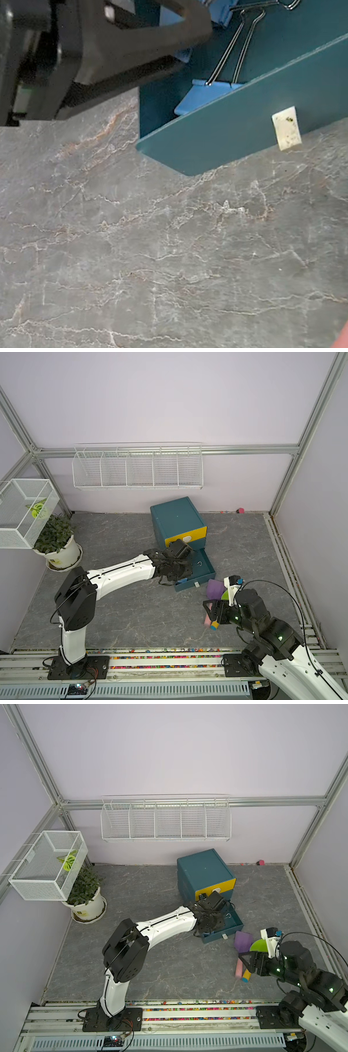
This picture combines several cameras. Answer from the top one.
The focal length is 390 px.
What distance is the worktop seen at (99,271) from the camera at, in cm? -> 33.0
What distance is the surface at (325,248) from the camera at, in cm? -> 23.1
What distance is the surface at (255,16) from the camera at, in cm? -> 31.1
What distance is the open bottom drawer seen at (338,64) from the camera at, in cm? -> 20.4
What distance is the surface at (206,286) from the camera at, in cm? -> 26.8
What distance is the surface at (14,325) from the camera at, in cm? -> 37.5
